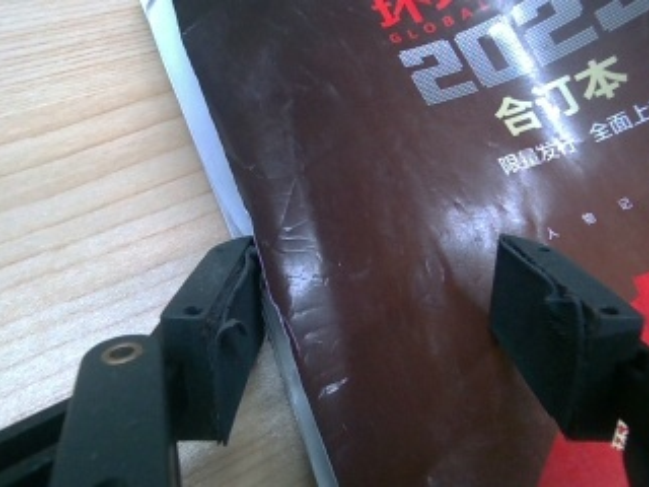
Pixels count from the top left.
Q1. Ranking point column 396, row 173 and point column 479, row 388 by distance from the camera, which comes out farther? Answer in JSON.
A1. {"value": "point column 396, row 173"}

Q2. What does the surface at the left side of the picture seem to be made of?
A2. It seems to be made of light-coloured wood.

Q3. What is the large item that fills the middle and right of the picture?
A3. It is a magazine or book with a dark brown cover.

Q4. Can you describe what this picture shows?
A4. Two black gripper fingers are held over a glossy dark brown publication with Chinese text, which rests on a pale wood-grain surface.

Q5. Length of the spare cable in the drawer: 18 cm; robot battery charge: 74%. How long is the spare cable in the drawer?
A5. 18 cm

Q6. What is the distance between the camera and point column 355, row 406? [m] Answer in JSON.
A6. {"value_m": 0.09}

